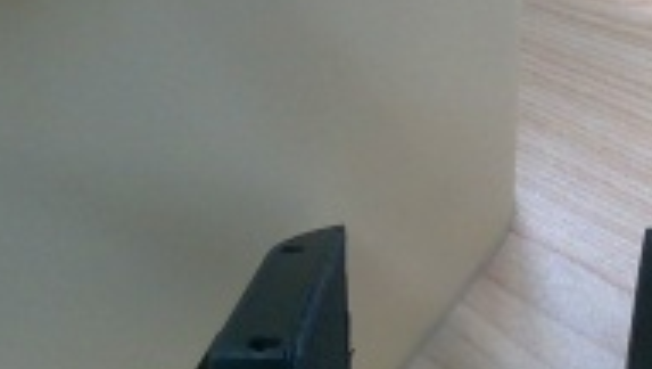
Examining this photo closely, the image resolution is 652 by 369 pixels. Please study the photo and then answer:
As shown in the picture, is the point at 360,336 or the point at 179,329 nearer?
the point at 179,329

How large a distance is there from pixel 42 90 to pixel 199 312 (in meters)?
0.033

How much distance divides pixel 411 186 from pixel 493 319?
4.8 centimetres

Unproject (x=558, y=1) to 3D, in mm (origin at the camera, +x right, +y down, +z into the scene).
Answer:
(72, -56, 226)

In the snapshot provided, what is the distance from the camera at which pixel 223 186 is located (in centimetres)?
9.3

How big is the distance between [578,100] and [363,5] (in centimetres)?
11.9

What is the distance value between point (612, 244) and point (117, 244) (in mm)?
115

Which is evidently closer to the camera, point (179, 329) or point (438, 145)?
point (179, 329)

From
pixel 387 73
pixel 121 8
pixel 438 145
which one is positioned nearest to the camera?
pixel 121 8

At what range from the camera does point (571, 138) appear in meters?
0.191

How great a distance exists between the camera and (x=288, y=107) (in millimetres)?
114

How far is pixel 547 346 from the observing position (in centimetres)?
15.6

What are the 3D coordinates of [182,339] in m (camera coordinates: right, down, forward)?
(-0.018, 0.020, 0.098)

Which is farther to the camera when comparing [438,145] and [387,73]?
[438,145]

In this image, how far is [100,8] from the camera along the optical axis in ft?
0.291

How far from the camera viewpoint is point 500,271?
171 millimetres

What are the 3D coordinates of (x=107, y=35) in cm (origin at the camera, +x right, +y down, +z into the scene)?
(-2.5, -1.7, 9.1)

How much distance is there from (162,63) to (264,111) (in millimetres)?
17

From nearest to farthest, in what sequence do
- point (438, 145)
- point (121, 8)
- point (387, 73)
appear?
point (121, 8)
point (387, 73)
point (438, 145)

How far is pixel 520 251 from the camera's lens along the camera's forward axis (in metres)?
0.173

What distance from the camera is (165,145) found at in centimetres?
10.3

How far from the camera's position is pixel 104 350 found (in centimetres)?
9.1

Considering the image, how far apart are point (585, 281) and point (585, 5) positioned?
98mm
